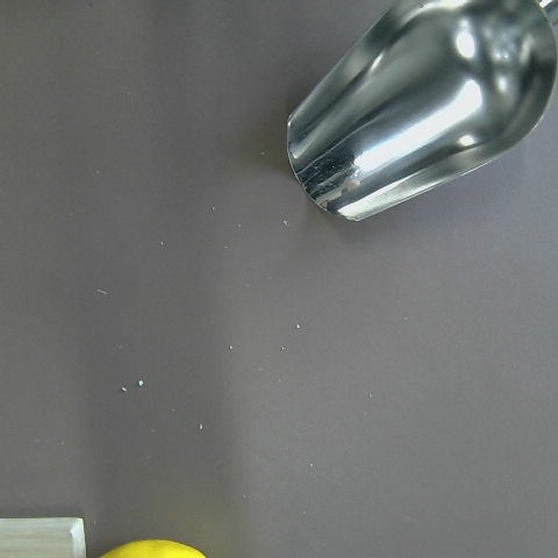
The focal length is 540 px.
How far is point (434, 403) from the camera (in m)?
0.33
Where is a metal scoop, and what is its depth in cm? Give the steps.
Position in the image: (428, 105)
Edge pixels: (373, 26), (503, 151)
Span in the image = √((503 − 373)² + (151 − 26)²) = 180 px
Physical span ≈ 9.7 cm
Depth = focal length × physical span / span in the image = 540 × 9.7 / 180 = 29.1 cm
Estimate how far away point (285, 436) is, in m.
0.33
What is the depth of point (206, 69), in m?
0.32
